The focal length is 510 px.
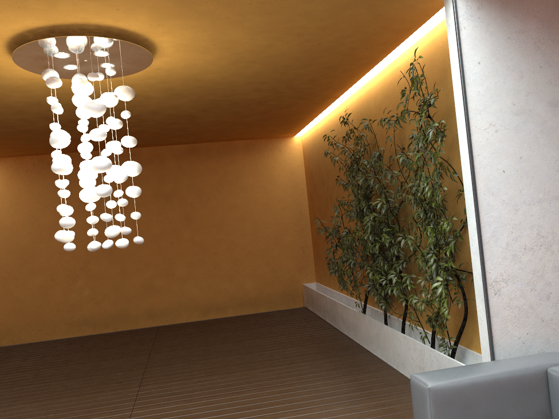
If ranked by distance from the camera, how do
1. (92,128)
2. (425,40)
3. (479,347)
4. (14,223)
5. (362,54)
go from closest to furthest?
1. (479,347)
2. (425,40)
3. (362,54)
4. (92,128)
5. (14,223)

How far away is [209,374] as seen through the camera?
5377 mm

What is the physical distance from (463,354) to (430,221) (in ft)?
3.70

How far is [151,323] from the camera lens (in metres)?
8.44

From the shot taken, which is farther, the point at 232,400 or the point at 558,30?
the point at 232,400

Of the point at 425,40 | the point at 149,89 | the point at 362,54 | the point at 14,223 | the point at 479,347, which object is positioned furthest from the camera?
the point at 14,223

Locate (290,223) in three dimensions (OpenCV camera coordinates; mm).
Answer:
(195, 246, 8908)

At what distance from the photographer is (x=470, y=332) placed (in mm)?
4015

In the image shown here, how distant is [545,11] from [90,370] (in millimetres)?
5807

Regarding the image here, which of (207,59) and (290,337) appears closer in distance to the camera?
(207,59)

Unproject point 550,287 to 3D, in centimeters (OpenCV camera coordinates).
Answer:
(179, 52, 338)

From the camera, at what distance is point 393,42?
4377 mm

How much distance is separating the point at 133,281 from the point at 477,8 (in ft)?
22.2

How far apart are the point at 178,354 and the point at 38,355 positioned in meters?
2.26

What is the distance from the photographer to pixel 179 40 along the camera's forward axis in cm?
384

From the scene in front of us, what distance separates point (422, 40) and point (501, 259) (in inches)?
79.7

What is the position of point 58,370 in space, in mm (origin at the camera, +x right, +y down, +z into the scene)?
(-2685, 1960, 6151)

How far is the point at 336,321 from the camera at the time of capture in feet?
22.8

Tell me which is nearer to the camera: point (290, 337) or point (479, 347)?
point (479, 347)

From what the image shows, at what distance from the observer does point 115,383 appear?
5378 mm

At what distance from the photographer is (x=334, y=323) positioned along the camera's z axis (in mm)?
7032

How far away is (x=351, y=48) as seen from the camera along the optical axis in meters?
4.43

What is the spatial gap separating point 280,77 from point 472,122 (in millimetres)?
2314
